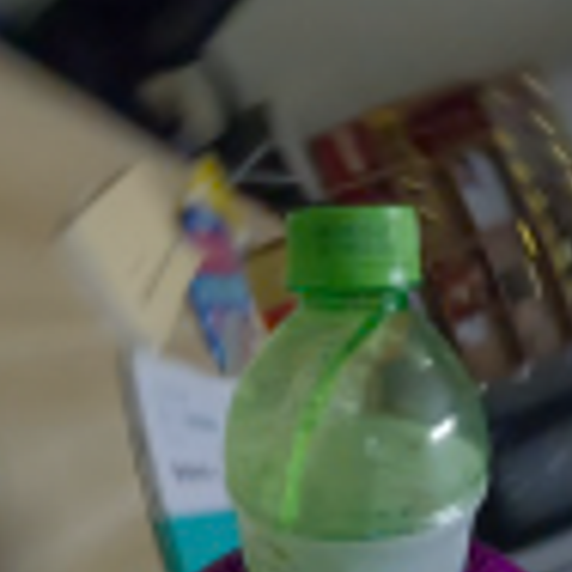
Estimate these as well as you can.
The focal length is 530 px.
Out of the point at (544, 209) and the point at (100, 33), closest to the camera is the point at (100, 33).
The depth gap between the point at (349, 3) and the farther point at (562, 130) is 1.1 m.
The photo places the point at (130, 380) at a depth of 0.4 m.
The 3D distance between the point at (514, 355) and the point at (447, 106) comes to 1.7 m.
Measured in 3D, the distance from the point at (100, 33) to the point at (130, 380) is 1.4 m.
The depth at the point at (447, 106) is 3.3 m.
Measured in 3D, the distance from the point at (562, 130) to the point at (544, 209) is 0.6 m.
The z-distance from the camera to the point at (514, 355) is 3.2 m.
